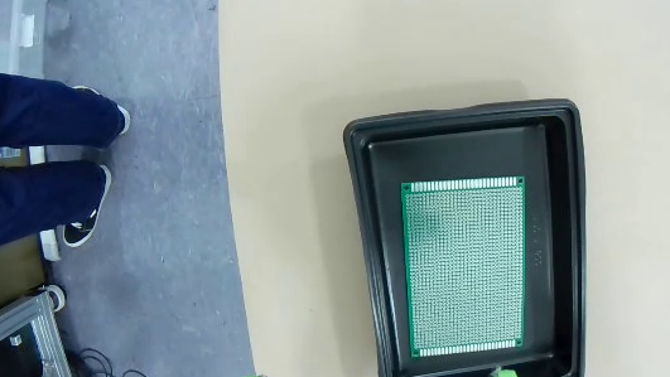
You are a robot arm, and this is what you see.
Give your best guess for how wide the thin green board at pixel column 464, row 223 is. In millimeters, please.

It's about 78 millimeters across.

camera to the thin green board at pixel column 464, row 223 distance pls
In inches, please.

I'd estimate 11.2 inches.

